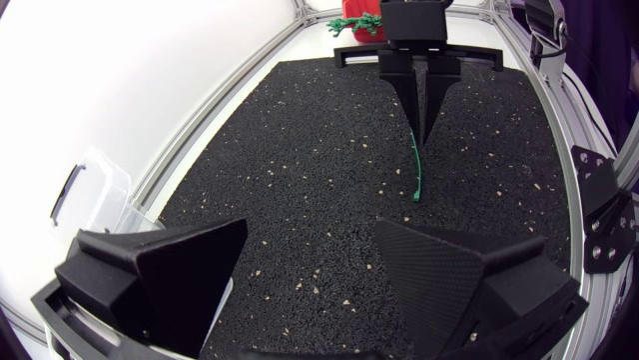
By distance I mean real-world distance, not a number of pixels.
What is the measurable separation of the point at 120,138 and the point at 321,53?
0.52 meters

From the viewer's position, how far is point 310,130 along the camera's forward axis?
1.108 ft

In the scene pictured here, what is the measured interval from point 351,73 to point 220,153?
0.939 feet

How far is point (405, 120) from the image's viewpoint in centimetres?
28.6

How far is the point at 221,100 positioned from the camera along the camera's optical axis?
1.729ft

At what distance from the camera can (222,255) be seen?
0.260 ft

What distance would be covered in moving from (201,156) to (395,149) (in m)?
0.34

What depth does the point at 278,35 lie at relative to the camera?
2.214 feet

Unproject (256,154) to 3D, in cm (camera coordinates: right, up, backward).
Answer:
(-8.4, 1.3, -34.6)

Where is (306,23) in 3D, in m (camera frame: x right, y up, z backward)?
(-0.016, 0.532, -0.748)

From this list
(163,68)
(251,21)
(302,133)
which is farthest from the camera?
(251,21)

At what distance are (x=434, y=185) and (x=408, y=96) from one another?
0.330ft

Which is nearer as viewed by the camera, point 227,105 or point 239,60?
point 227,105

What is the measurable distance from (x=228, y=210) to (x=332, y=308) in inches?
7.45

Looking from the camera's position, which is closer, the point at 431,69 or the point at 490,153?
the point at 431,69

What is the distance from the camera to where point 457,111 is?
26.3cm

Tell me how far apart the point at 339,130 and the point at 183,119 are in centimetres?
39.4

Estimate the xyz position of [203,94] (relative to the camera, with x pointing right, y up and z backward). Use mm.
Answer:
(-277, 178, -521)

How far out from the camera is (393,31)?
11.7 cm

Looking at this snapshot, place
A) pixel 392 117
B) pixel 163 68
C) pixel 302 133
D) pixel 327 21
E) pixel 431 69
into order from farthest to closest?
1. pixel 327 21
2. pixel 163 68
3. pixel 302 133
4. pixel 392 117
5. pixel 431 69

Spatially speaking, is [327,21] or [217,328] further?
[327,21]

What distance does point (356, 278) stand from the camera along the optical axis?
0.19 m

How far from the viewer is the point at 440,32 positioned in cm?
10.3
